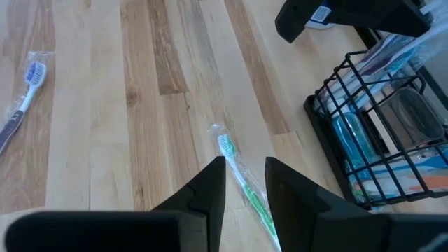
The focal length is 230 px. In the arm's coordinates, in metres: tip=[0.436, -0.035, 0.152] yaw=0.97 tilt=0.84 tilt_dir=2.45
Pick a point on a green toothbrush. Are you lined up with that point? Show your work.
Green toothbrush: pixel (241, 182)
Where the gripper would land, going straight down: (218, 210)
Offset right in the picture ≈ 0.028 m
Offset up in the picture ≈ 0.032 m
Picture right, in the arm's axes = (cos(yaw), sin(yaw)) = (cos(0.97), sin(0.97)) = (0.565, 0.825)
Picture up, in the arm's axes = (-sin(yaw), cos(yaw)) = (-0.825, 0.565)
Move = offset right * picture right + offset up * picture up = 0.028 * (0.565, 0.825) + 0.032 * (-0.825, 0.565) = (-0.011, 0.041) m
Target = tip + move = (0.436, -0.035) + (-0.011, 0.041) = (0.425, 0.006) m
Length of the move = sqrt((-0.011)^2 + 0.041^2) = 0.042 m
Lined up (within 0.02 m)? 0.042 >= 0.02, so no
